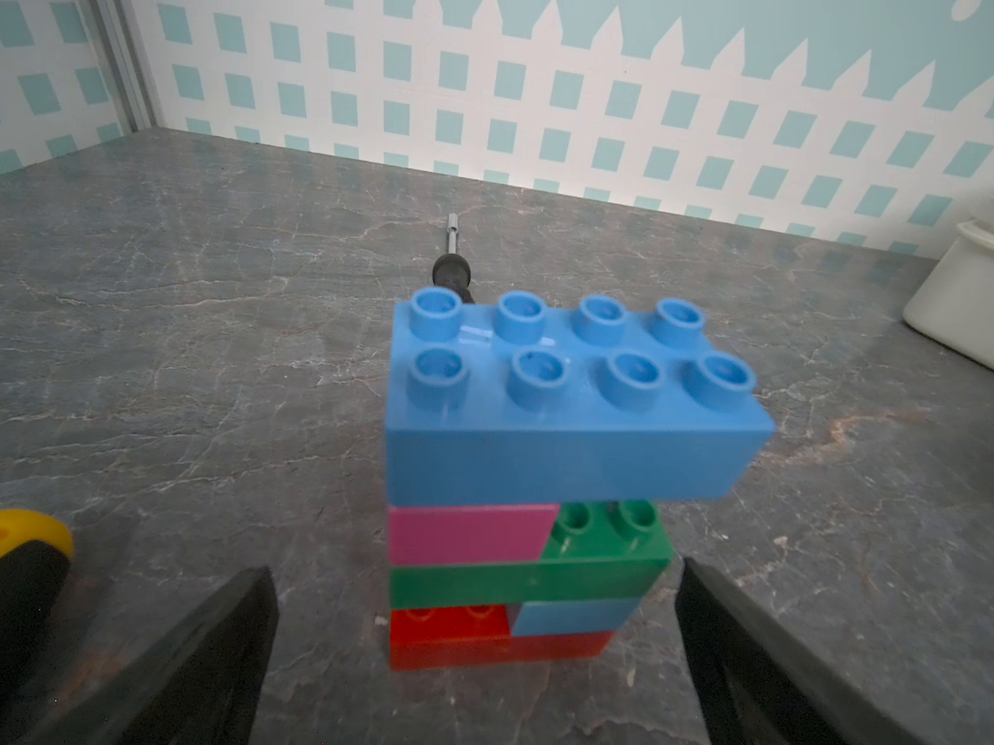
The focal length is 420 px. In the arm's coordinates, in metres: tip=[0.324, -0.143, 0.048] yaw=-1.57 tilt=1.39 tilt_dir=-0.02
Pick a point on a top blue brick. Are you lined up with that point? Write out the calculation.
Top blue brick: at (544, 405)
Spot straight below the gripper: (469, 598)
Offset right in the picture: about 0.004 m
Offset up in the picture: about 0.001 m
Picture right, in the arm's axes = (cos(yaw), sin(yaw)) = (cos(-1.57), sin(-1.57)) = (0.001, -1.000)
Picture up, in the arm's axes = (-sin(yaw), cos(yaw)) = (1.000, 0.001)
Move = offset right * picture right + offset up * picture up = 0.004 * (0.001, -1.000) + 0.001 * (1.000, 0.001) = (0.001, -0.004) m
Goal = tip + move = (0.324, -0.143) + (0.001, -0.004) = (0.325, -0.147) m
Length of the move = sqrt(0.001^2 + (-0.004)^2) = 0.004 m
Lined up (within 0.02 m)? 0.004 < 0.02, so yes
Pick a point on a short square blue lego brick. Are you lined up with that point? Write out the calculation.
Short square blue lego brick: at (560, 616)
Spot straight below the gripper: (469, 598)
Offset right in the picture: about 0.025 m
Offset up in the picture: about 0.002 m
Picture right, in the arm's axes = (cos(yaw), sin(yaw)) = (cos(-1.57), sin(-1.57)) = (0.001, -1.000)
Picture up, in the arm's axes = (-sin(yaw), cos(yaw)) = (1.000, 0.001)
Move = offset right * picture right + offset up * picture up = 0.025 * (0.001, -1.000) + 0.002 * (1.000, 0.001) = (0.002, -0.025) m
Goal = tip + move = (0.324, -0.143) + (0.002, -0.025) = (0.326, -0.168) m
Length of the move = sqrt(0.002^2 + (-0.025)^2) = 0.025 m
Lined up (within 0.02 m)? 0.025 >= 0.02, so no
